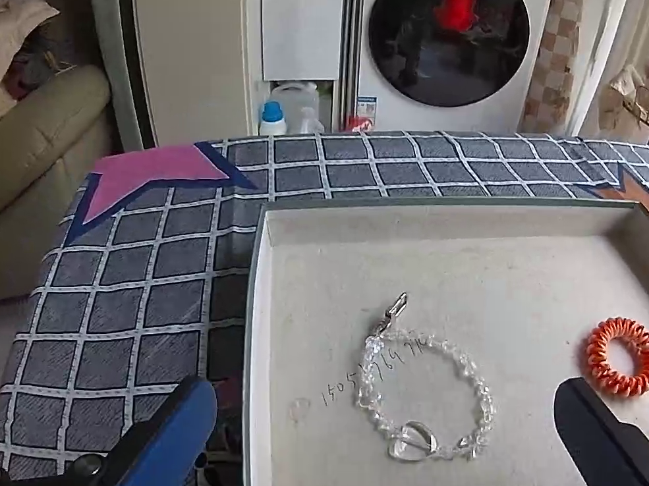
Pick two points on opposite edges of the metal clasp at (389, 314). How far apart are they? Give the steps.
Actual size ~ 3.0 cm
Endpoints: (373, 335), (406, 295)
Apparent size = sqrt((406 - 373)**2 + (335 - 295)**2) = 52 px
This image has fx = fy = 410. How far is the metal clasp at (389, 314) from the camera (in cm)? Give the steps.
Distance = focal length * actual size / apparent size = 410 * 3.0 / 52 = 23.7 cm
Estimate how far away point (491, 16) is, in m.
1.021
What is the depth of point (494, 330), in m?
0.225
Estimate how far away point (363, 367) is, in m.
0.201
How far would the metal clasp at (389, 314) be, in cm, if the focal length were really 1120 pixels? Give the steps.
Distance = focal length * actual size / apparent size = 1120 * 3.0 / 52 = 64.6 cm
